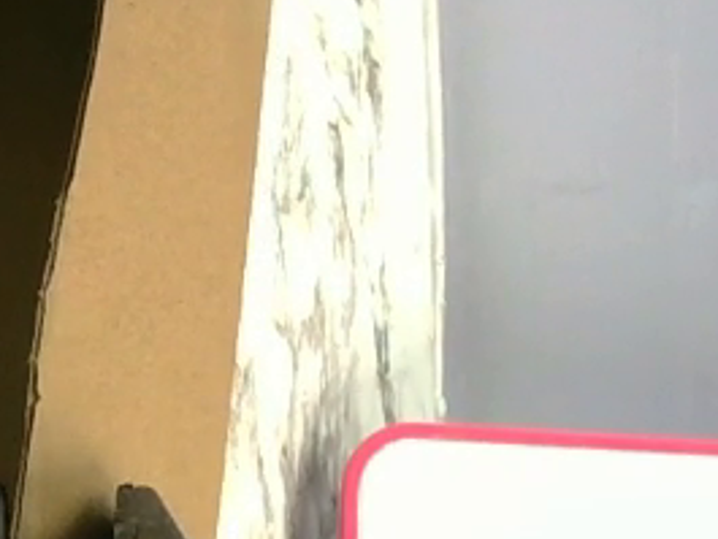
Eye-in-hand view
(1) Identify the one closer to the camera: the spot at pixel column 399, row 190 or the spot at pixel column 291, row 28. Reply in plain English.
Solution: The spot at pixel column 291, row 28 is in front.
(2) Does the spot at pixel column 540, row 169 appear closer to the camera than the spot at pixel column 85, row 269 in this picture? Write 1 for yes and 0 for no.
Solution: 0
(3) From the camera, how far is the spot at pixel column 665, row 220? Roughly is fine. Reply in plain English.
Solution: Its depth is about 599mm.
